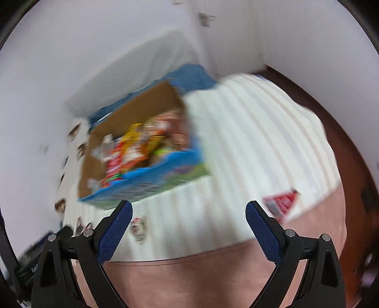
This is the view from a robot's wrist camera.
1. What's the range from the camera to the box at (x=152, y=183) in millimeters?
272 mm
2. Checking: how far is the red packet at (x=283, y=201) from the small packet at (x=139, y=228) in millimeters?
312 mm
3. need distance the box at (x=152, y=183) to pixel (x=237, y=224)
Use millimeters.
177 mm
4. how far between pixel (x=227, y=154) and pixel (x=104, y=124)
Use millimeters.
383 mm
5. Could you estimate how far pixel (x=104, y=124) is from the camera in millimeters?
406 mm
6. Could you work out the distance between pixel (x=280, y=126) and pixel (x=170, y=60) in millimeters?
1459 mm
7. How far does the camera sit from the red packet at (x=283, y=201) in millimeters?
210 mm
